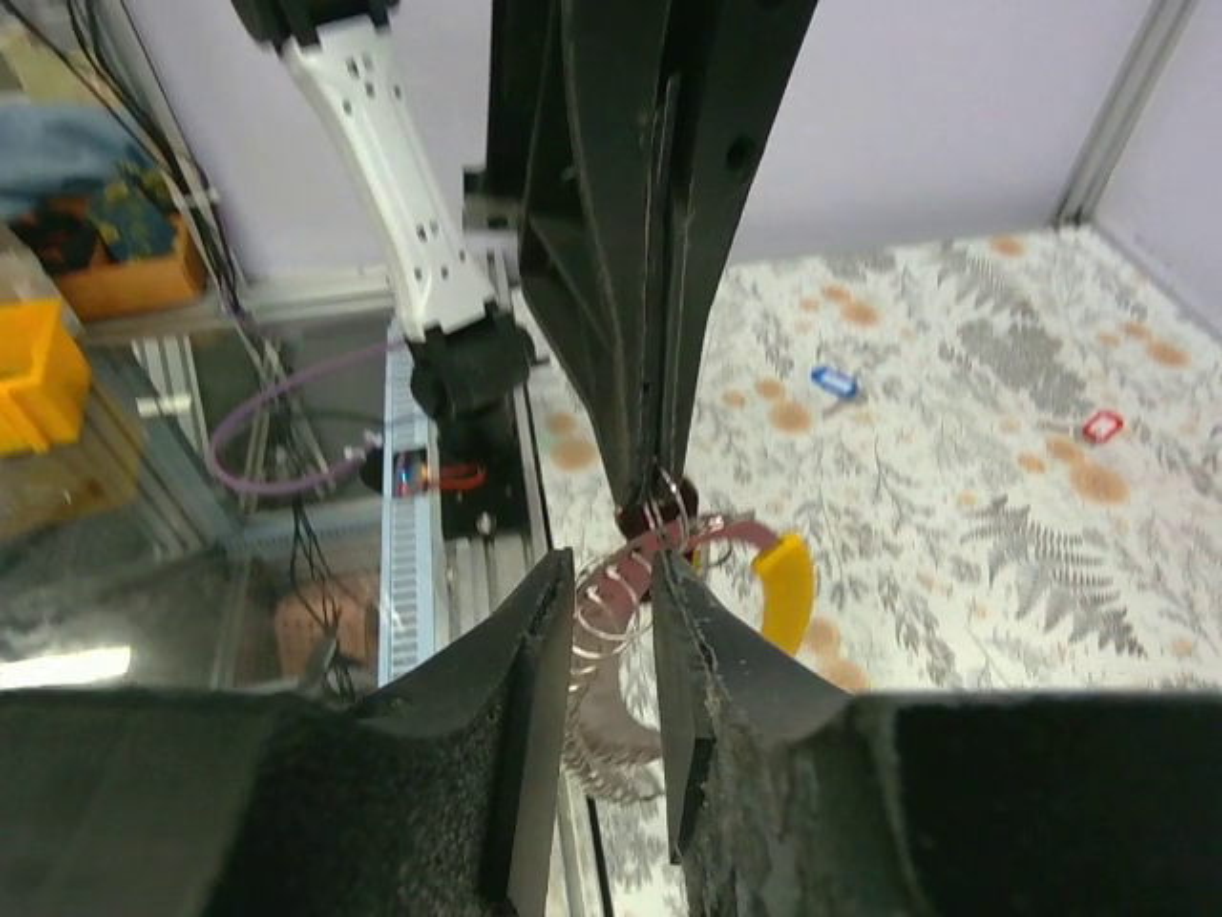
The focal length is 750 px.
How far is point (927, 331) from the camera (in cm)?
76.7
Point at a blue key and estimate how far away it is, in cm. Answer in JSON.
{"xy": [831, 381], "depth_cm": 71.3}
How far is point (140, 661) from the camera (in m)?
0.53
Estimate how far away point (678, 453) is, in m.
0.18
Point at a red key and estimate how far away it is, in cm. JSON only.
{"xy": [1096, 426], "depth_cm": 67.4}
